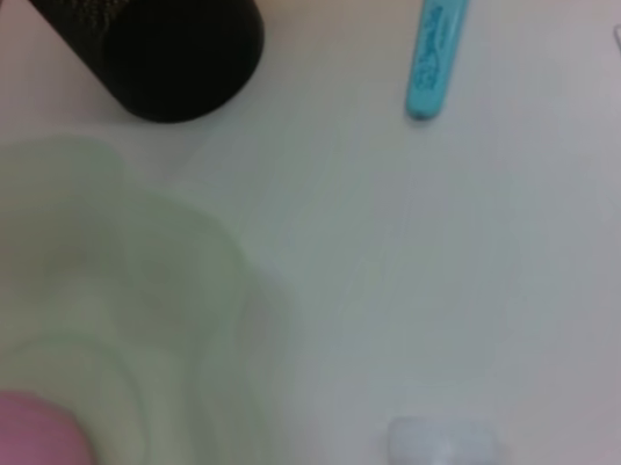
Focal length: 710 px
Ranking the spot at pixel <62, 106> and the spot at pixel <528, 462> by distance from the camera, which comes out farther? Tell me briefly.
The spot at pixel <62, 106> sits farther back.
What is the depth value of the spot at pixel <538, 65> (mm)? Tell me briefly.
Around 288 millimeters.
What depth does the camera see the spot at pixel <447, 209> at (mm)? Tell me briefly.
Roughly 275 millimeters.
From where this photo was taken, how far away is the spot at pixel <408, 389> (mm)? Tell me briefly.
Estimated at 254 millimeters.
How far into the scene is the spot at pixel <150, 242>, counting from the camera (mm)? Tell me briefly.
Maybe 257 millimeters.
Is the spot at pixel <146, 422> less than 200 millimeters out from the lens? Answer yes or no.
no
